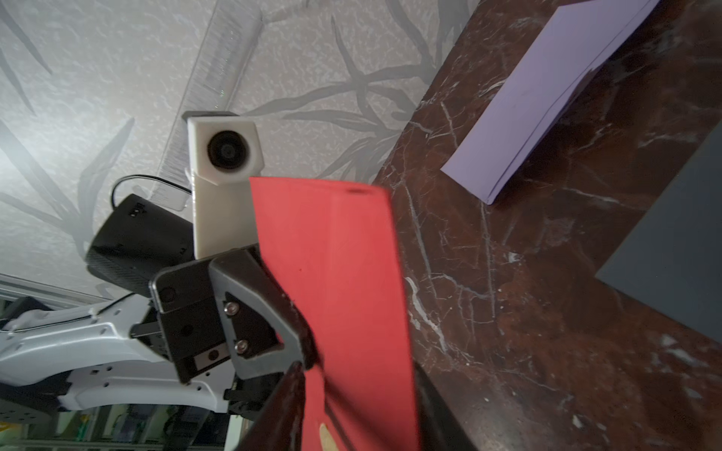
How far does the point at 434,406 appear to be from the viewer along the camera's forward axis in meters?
0.070

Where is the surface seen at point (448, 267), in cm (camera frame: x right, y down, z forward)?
(11.8, 4.6, 31.4)

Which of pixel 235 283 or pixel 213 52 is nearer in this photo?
pixel 235 283

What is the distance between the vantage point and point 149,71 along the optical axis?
0.462 metres

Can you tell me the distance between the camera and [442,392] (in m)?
0.261

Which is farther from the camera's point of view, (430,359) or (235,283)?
(430,359)

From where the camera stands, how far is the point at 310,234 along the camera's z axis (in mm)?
79

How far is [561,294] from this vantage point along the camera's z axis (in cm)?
20.5

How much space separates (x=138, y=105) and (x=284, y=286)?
0.579 metres

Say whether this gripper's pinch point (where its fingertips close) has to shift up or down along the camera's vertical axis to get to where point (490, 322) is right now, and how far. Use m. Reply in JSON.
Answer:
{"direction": "down", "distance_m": 0.035}

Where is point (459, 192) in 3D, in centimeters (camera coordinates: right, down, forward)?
(14.5, -4.3, 34.3)

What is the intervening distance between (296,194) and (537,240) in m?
0.245

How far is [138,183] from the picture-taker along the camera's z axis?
0.538 meters

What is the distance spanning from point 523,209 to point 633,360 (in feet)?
0.450

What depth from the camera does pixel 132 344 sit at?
240mm

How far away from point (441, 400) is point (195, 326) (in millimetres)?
139

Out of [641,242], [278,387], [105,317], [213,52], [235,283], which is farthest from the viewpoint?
[213,52]

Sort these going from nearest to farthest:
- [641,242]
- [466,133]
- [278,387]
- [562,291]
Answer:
[278,387], [641,242], [562,291], [466,133]

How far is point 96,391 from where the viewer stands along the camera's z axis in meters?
0.309

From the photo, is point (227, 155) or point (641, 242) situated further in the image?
point (641, 242)

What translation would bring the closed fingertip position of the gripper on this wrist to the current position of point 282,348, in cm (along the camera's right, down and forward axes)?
(-3.1, -0.1, 1.6)

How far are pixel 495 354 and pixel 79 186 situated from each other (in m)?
0.773

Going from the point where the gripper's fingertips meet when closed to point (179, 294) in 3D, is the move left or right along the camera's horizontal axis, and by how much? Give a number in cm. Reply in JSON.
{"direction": "left", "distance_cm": 9.3}

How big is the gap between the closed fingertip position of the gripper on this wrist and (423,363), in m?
0.234

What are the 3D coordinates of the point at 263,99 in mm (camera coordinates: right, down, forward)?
(-184, -246, 520)

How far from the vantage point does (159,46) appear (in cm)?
45.0

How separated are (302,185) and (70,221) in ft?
2.487
